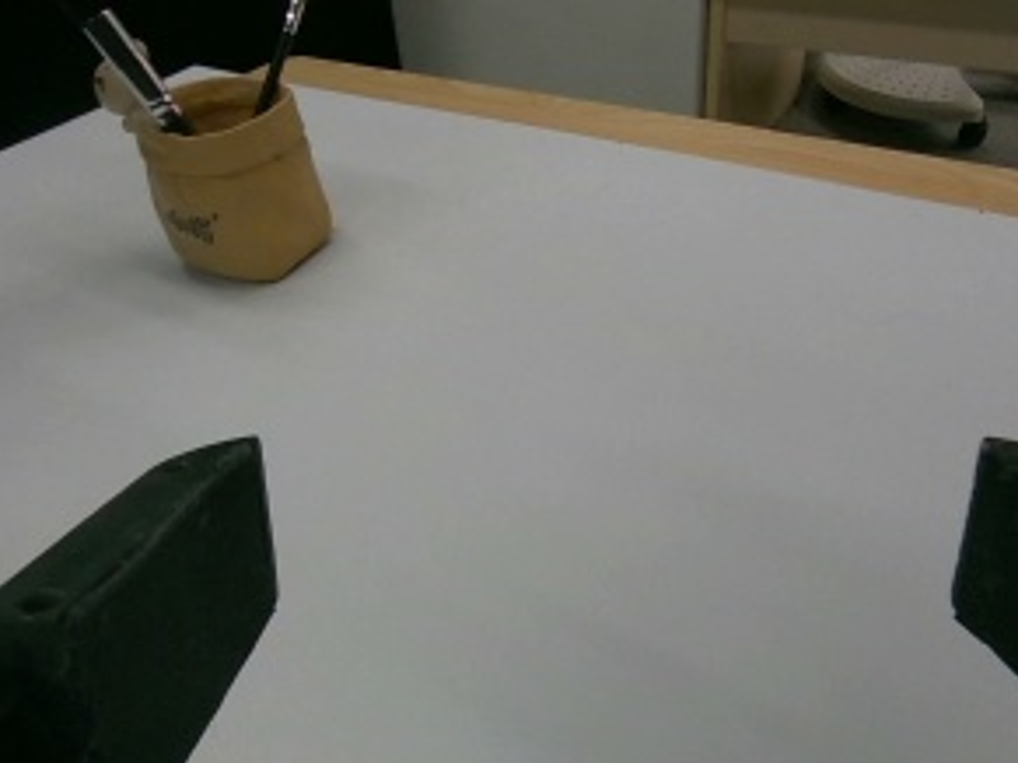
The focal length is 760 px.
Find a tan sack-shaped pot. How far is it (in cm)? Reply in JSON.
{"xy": [232, 180], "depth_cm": 34.2}
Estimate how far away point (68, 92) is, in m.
1.104
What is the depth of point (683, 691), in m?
0.207
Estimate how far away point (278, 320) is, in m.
0.354
